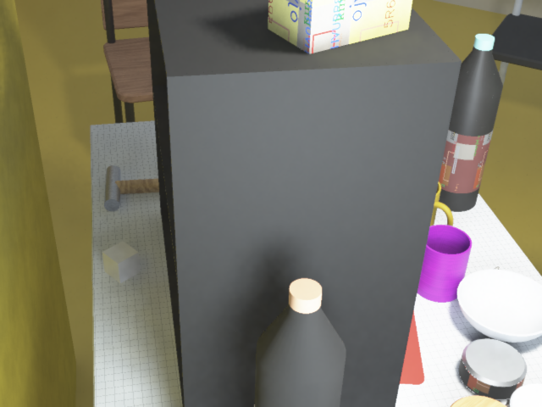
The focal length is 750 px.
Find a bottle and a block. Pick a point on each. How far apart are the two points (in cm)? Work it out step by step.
Bottle: pixel (470, 126), depth: about 123.4 cm
Block: pixel (121, 262), depth: about 113.0 cm
Difference across the image: about 59.7 cm
Depth difference = 123.4 - 113.0 = 10.4 cm
Total distance = sqrt(difference across the image^2 + depth difference^2) = sqrt(59.7^2 + 10.4^2) = 60.6 cm
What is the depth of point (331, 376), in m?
0.702
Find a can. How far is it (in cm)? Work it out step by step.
Location: (492, 369)
Edges: (461, 360), (524, 377)
Size in pixels = sqrt((524 - 461)^2 + (377 - 360)^2) = 65 px
Physical size: about 8.2 cm
Distance = focal length * physical size / size in pixels = 750 * 8.2 / 65 = 94.6 cm
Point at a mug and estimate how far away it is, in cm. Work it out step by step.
Location: (444, 267)
Edges: (438, 302), (452, 226)
Size in pixels = sqrt((452 - 438)^2 + (302 - 226)^2) = 77 px
Physical size: about 11.8 cm
Distance = focal length * physical size / size in pixels = 750 * 11.8 / 77 = 114.9 cm
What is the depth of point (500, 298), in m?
1.134
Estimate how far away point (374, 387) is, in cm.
91.1
